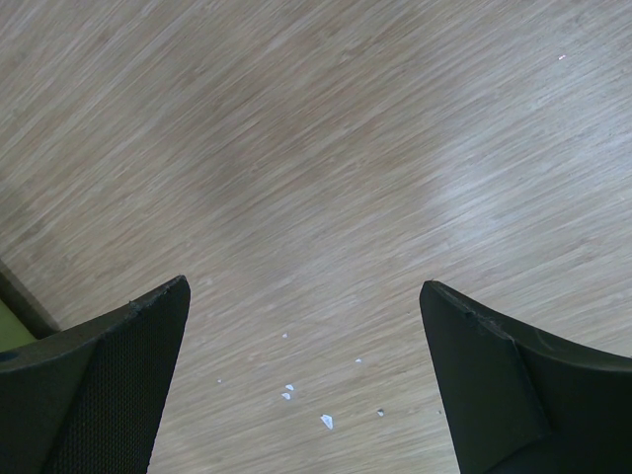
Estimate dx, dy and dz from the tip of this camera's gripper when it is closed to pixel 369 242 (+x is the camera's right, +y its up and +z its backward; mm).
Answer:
(39, 16, -112)

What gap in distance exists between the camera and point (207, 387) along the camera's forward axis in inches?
13.38

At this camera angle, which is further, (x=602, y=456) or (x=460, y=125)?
(x=460, y=125)

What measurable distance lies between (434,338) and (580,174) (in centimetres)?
15.8

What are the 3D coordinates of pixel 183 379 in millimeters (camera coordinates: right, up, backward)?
(-119, -125, -342)

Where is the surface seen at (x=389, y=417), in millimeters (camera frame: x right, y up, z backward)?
(59, -145, -315)

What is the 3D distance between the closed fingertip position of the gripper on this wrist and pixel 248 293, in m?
0.155

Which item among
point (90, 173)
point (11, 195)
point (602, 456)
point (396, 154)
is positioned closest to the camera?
point (602, 456)

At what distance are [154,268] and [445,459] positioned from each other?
0.938ft

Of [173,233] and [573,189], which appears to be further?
[173,233]

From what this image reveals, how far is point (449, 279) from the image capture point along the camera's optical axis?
0.261 m

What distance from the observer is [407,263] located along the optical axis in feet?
0.861

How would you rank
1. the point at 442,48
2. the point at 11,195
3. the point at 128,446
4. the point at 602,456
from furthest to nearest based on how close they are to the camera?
the point at 11,195 > the point at 442,48 > the point at 128,446 > the point at 602,456

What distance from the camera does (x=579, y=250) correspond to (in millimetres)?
238

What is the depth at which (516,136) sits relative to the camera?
22.1 cm

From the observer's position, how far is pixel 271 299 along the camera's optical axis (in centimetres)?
29.3

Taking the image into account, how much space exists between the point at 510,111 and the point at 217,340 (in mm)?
265

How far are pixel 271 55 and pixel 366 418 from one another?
28.1 centimetres

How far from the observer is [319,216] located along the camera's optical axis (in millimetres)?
261

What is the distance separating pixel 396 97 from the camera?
225 mm

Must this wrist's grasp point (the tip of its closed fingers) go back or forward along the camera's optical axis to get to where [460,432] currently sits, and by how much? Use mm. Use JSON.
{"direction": "back", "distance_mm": 35}

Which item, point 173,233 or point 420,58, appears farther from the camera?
point 173,233

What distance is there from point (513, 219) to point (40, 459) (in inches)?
9.70

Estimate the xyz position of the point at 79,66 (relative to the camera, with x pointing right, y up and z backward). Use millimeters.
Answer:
(-157, 114, -253)

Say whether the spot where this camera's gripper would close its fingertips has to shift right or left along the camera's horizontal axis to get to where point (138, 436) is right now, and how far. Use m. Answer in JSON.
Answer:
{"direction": "left", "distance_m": 0.046}

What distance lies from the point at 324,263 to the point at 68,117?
0.206 metres

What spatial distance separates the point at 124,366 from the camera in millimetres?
97
